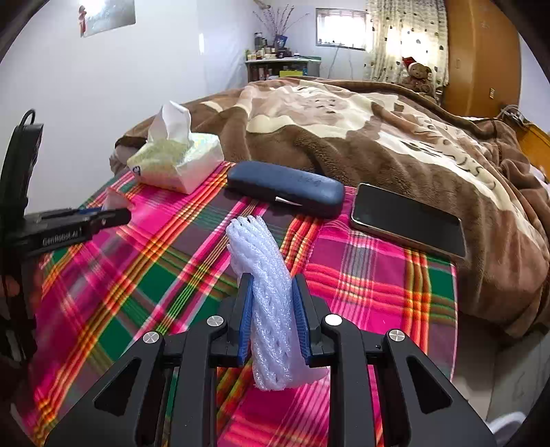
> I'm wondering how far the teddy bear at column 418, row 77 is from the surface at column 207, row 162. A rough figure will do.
2324 mm
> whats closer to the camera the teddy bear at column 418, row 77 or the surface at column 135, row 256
The surface at column 135, row 256
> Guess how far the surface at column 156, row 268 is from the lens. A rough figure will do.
191 mm
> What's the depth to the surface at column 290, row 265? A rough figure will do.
187 mm
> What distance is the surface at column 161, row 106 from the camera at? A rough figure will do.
1180 mm
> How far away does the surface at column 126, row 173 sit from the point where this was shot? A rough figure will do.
349 mm
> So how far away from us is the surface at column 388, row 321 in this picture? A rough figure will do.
140 mm
